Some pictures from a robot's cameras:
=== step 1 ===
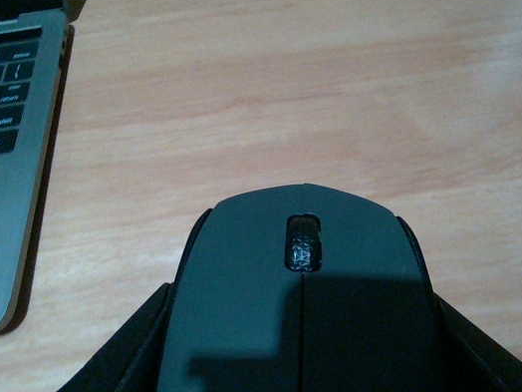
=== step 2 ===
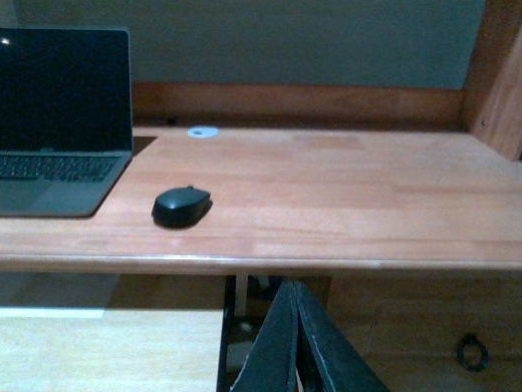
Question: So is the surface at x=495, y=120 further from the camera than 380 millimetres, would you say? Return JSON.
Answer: {"answer": true}

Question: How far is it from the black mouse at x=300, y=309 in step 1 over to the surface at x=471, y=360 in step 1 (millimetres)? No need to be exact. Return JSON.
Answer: {"answer_mm": 33}

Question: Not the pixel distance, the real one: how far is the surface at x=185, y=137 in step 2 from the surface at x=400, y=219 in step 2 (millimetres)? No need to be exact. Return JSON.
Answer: {"answer_mm": 438}

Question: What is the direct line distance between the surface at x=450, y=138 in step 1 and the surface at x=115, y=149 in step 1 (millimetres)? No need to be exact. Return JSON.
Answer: {"answer_mm": 166}

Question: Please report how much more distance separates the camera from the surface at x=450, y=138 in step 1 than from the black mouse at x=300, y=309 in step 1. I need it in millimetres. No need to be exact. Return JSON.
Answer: {"answer_mm": 112}

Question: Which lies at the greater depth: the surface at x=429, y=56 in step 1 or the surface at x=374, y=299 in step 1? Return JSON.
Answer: {"answer": "surface at x=429, y=56 in step 1"}

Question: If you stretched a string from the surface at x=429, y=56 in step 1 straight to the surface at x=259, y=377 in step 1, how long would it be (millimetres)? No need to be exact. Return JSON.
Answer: {"answer_mm": 208}

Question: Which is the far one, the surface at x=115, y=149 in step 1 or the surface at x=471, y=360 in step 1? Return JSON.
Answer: {"answer": "surface at x=115, y=149 in step 1"}

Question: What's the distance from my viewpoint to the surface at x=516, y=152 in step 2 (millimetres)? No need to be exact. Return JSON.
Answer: {"answer_mm": 694}

